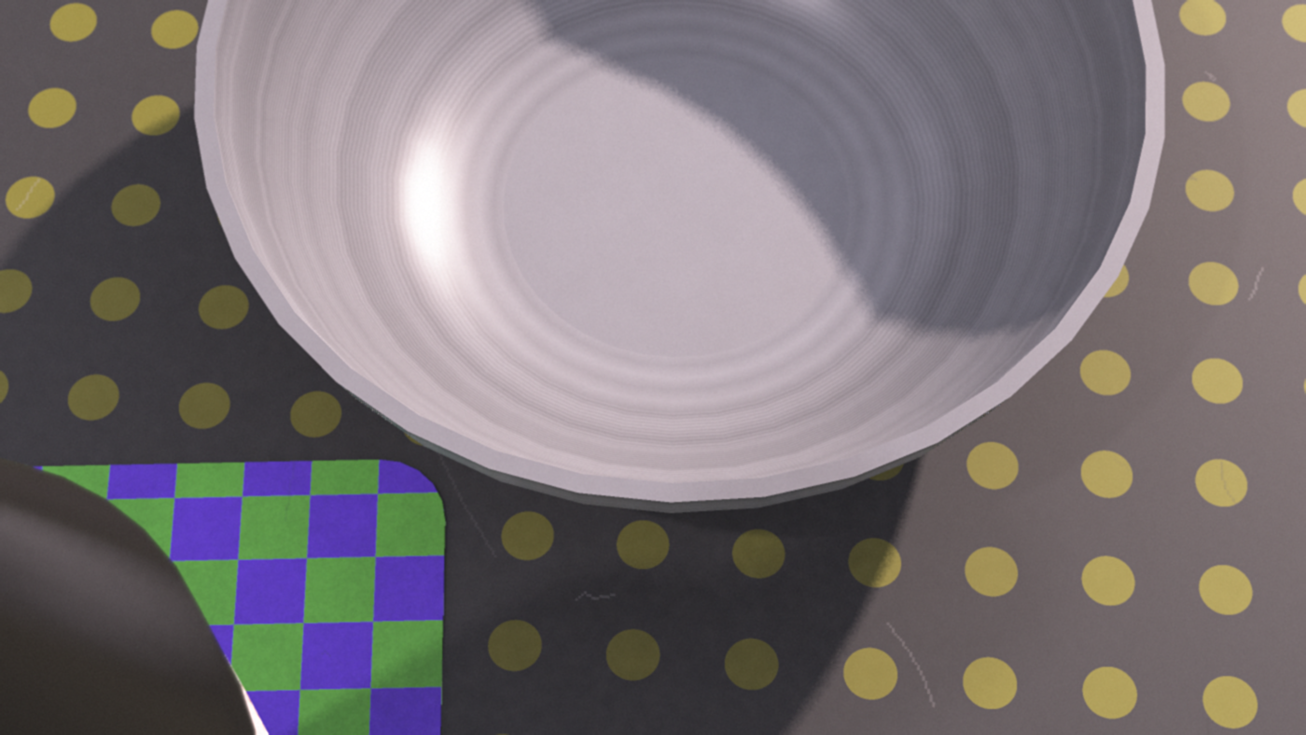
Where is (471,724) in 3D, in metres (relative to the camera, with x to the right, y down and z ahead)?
(-0.029, 0.057, 0.346)

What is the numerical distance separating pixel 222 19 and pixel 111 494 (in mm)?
82

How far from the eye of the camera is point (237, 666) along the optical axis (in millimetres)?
349

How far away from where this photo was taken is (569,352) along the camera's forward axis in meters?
0.371

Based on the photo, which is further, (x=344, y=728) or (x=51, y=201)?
(x=51, y=201)

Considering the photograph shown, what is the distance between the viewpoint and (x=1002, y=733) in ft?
1.133

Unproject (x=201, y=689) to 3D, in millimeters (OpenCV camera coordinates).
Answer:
(-42, 30, 200)

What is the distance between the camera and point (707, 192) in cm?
38.6

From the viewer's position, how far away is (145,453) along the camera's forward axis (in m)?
0.367

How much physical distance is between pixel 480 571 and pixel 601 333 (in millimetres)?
47

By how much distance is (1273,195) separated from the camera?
39.1 cm

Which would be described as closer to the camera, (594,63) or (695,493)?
(695,493)

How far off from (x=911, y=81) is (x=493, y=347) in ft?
0.299

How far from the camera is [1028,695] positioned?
13.71 inches

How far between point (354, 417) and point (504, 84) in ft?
0.229

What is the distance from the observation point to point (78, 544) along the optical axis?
0.191 metres

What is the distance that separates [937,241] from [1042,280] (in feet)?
0.099

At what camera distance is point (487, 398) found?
356 mm

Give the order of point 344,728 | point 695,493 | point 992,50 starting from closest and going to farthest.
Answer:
1. point 695,493
2. point 344,728
3. point 992,50

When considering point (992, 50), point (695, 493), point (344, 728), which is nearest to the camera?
point (695, 493)

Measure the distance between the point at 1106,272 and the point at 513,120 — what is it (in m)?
0.119

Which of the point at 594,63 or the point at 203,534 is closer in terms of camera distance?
the point at 203,534

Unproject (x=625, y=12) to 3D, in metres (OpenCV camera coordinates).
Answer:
(-0.005, -0.066, 0.402)
